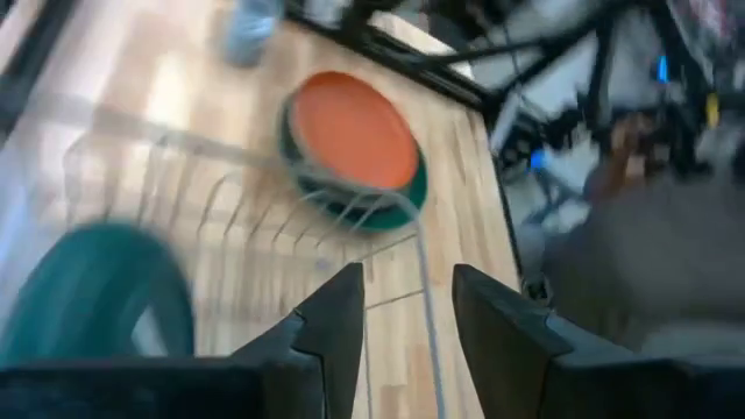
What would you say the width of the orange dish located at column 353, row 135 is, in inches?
About 7.4 in.
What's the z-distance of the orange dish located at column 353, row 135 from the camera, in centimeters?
It's roughly 52.0 cm from the lens.
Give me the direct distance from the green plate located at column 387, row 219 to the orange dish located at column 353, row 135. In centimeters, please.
approx 12.5 cm
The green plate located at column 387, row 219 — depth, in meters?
0.526 m or so.
